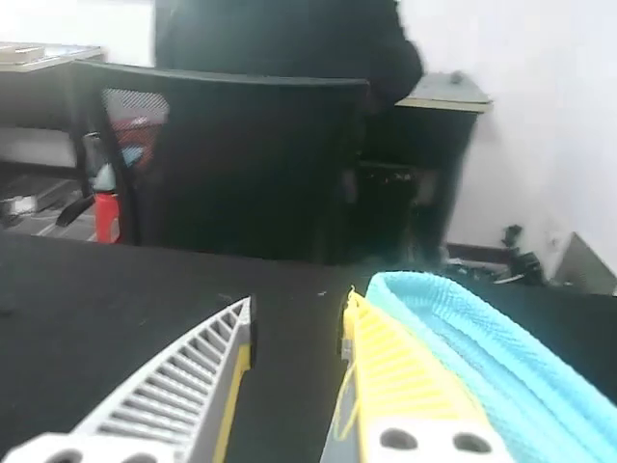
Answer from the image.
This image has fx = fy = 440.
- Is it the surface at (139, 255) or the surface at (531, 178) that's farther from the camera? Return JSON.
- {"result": "surface at (531, 178)"}
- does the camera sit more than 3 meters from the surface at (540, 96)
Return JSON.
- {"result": false}
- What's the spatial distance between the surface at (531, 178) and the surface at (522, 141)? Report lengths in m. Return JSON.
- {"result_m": 0.13}
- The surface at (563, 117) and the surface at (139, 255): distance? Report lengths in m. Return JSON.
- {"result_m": 1.38}
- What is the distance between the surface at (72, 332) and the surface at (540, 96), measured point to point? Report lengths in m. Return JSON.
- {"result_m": 1.51}
